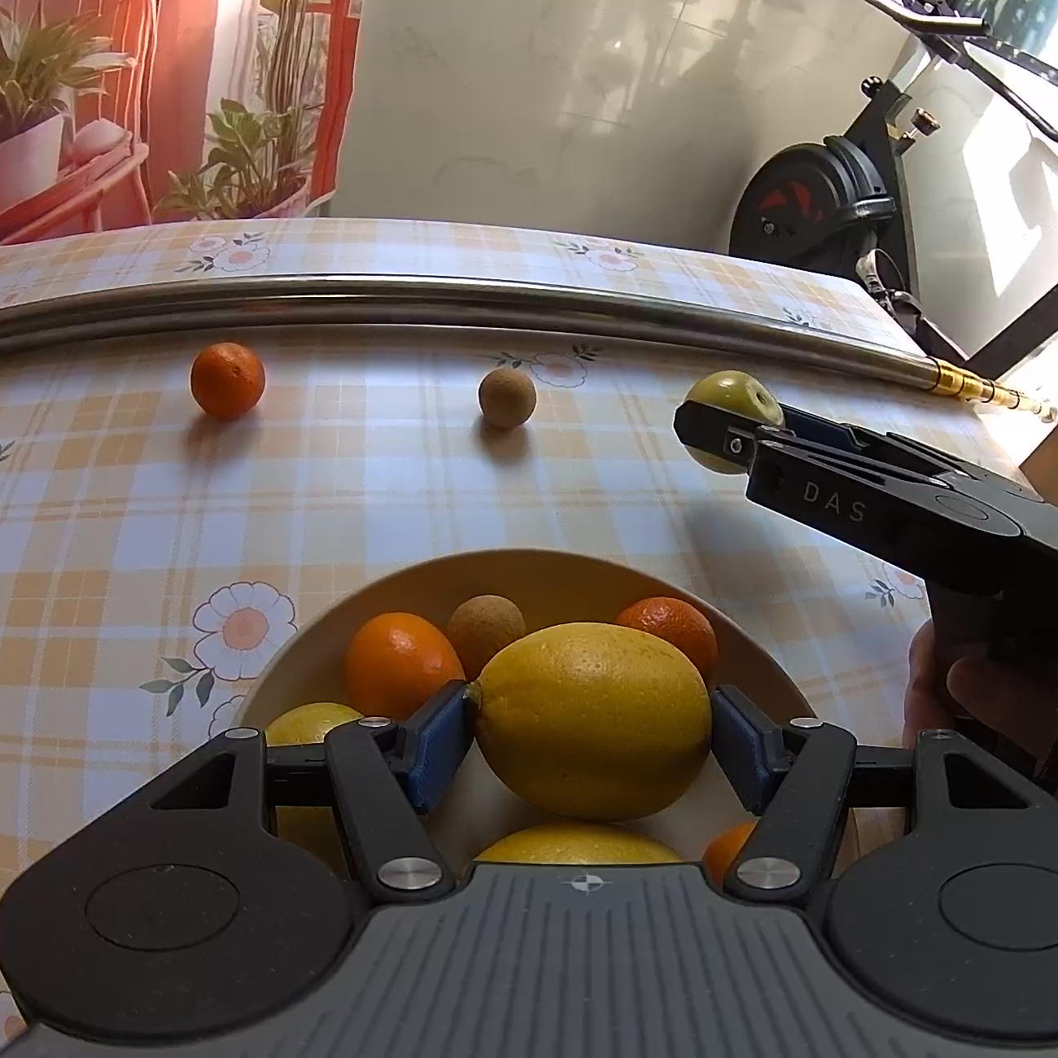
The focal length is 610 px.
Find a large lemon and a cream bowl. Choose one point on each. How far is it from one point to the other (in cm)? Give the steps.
Large lemon: pixel (591, 719), depth ≈ 12.5 cm
Cream bowl: pixel (311, 631), depth ≈ 16.7 cm
Difference across the image ≈ 8.3 cm
Depth difference = 16.7 − 12.5 = 4.2 cm
Distance = √(difference across the image² + depth difference²) = √(8.3² + 4.2²) = 9.3 cm
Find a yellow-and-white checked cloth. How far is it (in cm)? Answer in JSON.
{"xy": [355, 505], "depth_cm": 23.2}
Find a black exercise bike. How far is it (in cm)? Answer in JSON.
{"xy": [828, 194], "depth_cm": 102.0}
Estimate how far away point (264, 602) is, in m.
0.20
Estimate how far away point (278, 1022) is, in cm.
3.6
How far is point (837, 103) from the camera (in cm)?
117.2
